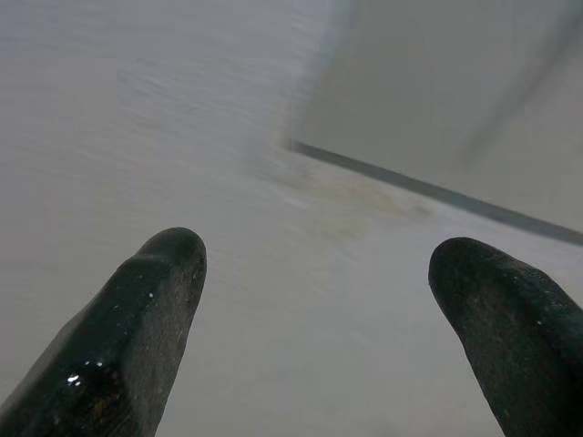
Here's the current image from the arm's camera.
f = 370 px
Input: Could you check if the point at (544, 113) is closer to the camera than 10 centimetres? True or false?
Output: false
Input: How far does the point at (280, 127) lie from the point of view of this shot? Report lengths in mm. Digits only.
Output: 207
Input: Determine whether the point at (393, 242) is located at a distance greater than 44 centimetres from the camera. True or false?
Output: false
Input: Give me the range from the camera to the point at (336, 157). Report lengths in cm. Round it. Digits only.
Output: 22
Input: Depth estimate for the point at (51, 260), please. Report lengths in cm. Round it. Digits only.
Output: 25
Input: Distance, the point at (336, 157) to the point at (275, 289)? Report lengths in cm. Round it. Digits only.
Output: 12
